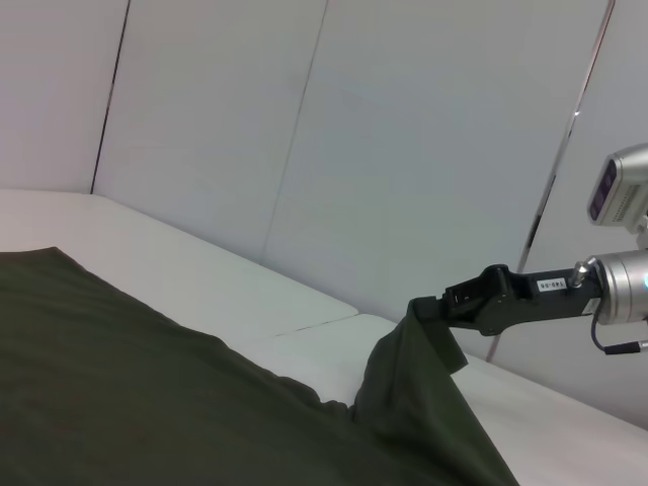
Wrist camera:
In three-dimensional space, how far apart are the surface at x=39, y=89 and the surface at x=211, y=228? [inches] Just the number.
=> 13.7
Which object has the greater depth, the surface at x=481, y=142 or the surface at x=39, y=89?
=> surface at x=39, y=89
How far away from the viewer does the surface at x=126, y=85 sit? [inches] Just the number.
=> 43.5
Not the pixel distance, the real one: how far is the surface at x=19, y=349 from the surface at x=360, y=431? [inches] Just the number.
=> 11.0
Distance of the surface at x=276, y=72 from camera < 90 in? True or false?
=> true
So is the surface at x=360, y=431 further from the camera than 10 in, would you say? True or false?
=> true
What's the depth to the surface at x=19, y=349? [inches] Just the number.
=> 19.5
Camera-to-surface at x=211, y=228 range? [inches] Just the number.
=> 41.1
